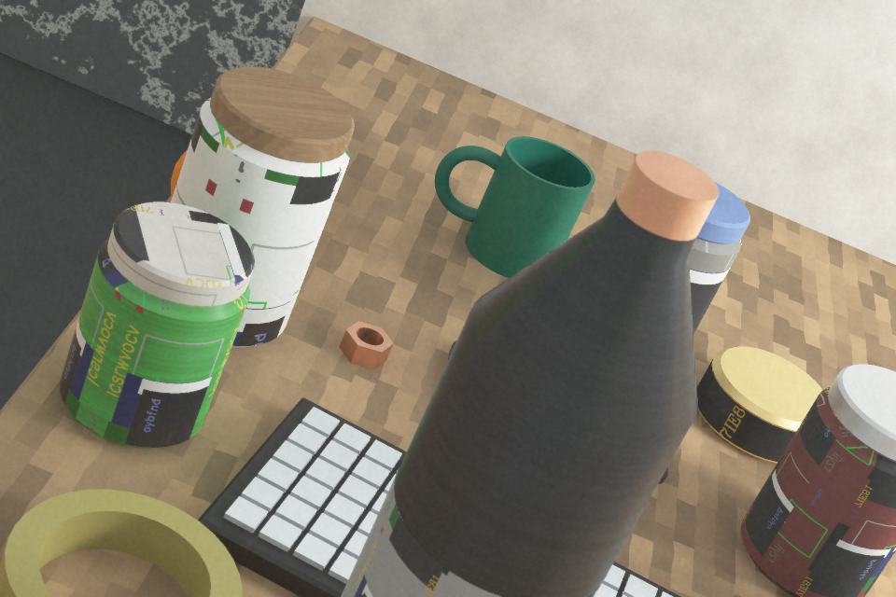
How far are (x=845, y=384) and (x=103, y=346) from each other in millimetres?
396

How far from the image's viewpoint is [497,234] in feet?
3.543

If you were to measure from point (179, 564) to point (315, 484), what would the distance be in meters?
0.095

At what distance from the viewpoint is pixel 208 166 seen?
850 mm

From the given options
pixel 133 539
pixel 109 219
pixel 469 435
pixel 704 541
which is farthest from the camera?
pixel 109 219

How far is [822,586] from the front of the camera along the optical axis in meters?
0.892

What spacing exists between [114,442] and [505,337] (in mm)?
327

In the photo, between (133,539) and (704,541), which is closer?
(133,539)

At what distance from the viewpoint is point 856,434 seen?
0.856 m

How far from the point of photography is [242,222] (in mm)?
854

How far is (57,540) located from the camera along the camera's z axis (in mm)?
715

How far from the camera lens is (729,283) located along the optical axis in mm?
1210

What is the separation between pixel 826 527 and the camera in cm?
87.6

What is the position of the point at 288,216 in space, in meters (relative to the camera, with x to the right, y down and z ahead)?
(-0.085, -0.044, 0.857)

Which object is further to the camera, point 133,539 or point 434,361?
point 434,361

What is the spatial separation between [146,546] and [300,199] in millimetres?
211

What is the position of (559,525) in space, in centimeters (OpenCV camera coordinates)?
(3.8, 7.8, 55.1)

